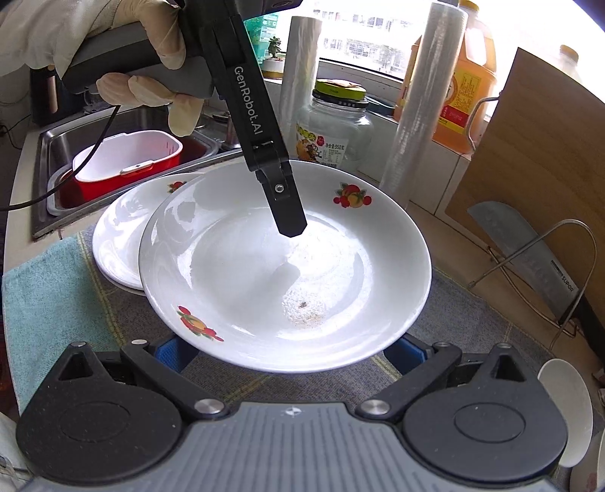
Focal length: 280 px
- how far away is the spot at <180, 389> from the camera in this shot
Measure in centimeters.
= 6.2
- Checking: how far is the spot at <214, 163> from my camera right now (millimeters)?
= 425
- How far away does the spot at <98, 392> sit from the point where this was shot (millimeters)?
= 51
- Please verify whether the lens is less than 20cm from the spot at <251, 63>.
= Yes.
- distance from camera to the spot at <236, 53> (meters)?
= 0.108
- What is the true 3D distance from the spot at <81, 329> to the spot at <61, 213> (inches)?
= 9.3
